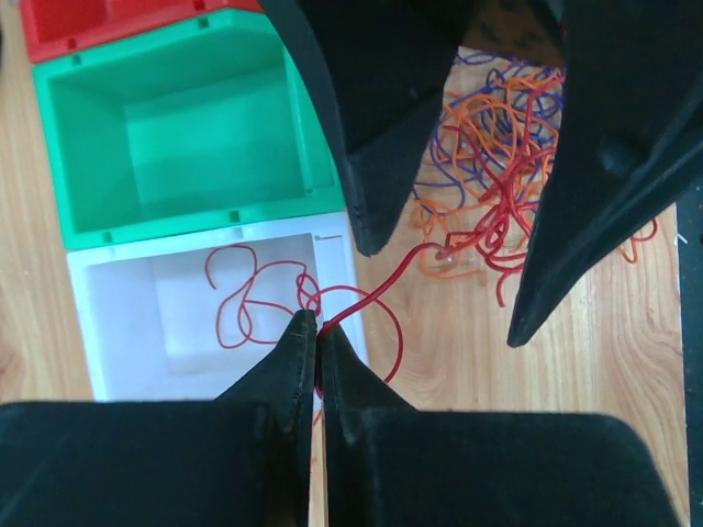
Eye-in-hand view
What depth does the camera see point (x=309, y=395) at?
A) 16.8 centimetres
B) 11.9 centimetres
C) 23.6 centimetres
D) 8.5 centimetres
D)
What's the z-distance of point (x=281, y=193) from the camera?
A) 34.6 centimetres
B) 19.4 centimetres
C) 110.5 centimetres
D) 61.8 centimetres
A)
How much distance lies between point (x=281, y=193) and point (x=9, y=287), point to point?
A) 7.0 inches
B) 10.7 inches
B)
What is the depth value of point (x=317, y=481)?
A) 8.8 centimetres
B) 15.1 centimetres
A)
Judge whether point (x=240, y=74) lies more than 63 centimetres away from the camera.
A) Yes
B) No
B)
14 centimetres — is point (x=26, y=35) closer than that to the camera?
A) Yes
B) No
B)
